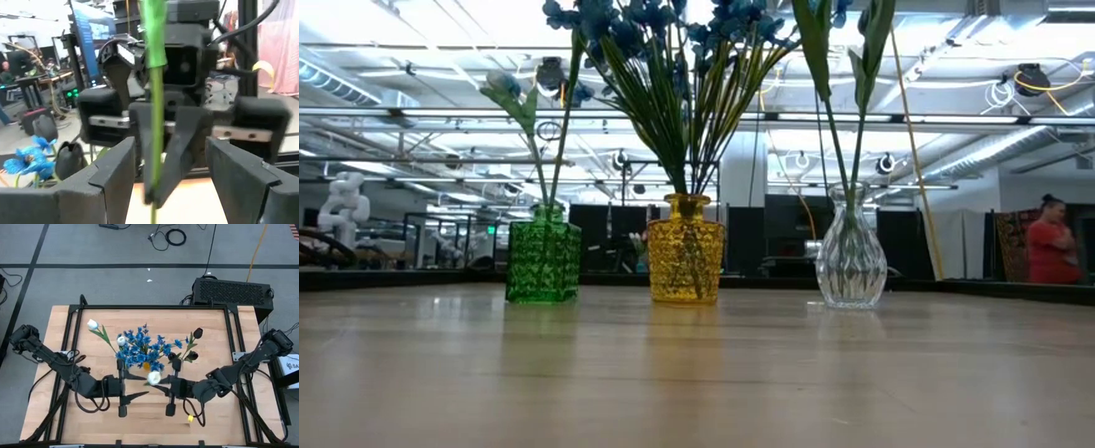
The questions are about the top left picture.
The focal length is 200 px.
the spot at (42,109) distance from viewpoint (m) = 3.97
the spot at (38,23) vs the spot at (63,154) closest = spot at (63,154)
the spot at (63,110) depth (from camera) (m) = 4.90
